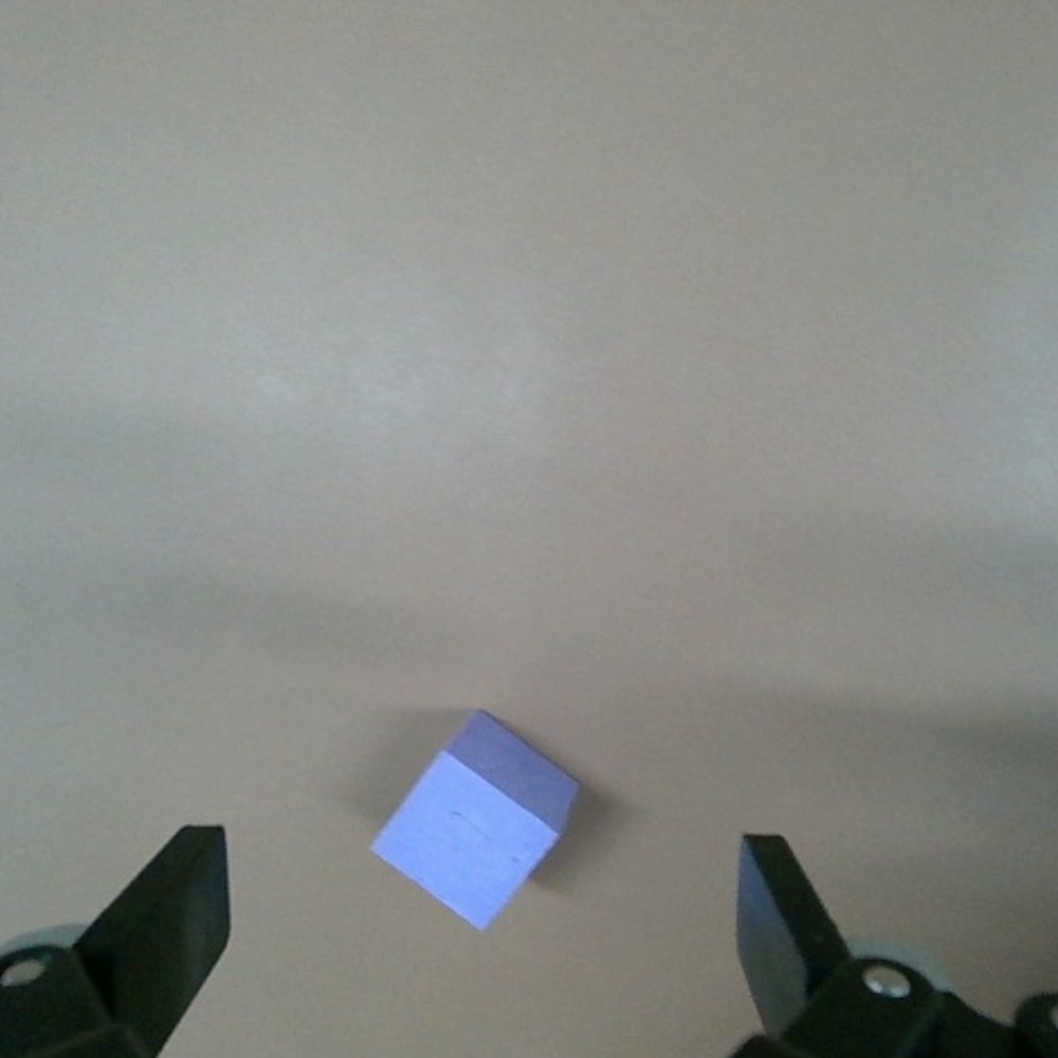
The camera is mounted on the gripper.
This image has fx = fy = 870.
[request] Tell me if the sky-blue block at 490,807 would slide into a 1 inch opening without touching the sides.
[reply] no
